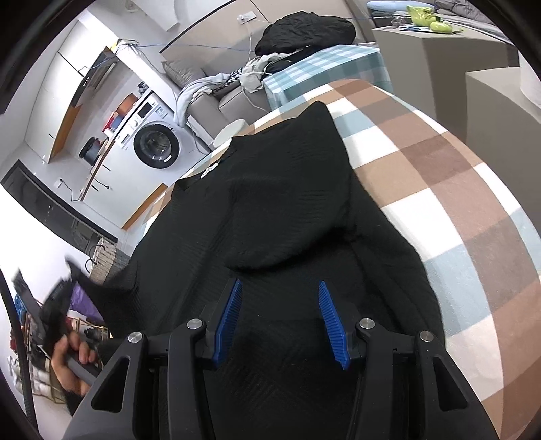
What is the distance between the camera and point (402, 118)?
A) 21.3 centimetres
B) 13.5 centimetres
A
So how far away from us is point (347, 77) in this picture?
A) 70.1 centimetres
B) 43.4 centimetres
A
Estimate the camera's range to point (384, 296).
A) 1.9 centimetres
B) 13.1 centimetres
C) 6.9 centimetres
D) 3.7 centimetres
B
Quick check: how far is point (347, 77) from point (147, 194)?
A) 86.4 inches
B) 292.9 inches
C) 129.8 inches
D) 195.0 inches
A
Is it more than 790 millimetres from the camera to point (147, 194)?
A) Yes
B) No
A
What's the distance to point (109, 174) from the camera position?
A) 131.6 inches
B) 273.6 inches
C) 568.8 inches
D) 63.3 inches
D
